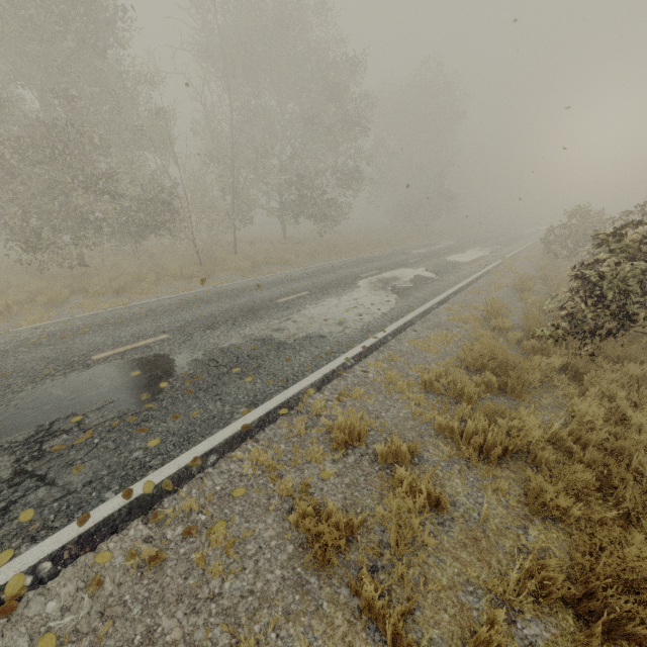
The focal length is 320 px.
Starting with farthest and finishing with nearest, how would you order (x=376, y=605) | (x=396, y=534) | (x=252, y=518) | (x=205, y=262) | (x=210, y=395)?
(x=205, y=262) > (x=210, y=395) > (x=252, y=518) > (x=396, y=534) > (x=376, y=605)

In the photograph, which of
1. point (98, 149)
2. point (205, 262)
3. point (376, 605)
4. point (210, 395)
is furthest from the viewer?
point (205, 262)

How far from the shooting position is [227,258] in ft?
59.1

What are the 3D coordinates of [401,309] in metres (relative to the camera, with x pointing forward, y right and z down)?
(9.57, 2.32, -0.40)

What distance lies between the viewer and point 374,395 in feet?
17.9

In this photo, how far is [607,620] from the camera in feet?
8.18

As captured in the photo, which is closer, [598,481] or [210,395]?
[598,481]

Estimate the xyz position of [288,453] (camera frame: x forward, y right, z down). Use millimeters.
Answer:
(4227, -456, 1697)

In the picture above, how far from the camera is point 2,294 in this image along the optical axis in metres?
10.3

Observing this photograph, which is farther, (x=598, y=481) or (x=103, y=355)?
(x=103, y=355)

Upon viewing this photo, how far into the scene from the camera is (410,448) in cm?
408

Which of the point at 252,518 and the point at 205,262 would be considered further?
the point at 205,262

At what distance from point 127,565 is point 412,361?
5.50 meters

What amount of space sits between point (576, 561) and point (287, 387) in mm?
3989

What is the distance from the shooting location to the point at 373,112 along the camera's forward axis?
34656mm

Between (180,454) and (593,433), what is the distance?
218 inches

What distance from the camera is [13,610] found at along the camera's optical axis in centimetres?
250

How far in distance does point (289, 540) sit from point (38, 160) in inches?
589

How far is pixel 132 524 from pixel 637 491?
17.6 feet

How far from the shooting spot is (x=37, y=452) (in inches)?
153

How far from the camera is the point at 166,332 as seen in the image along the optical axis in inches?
294
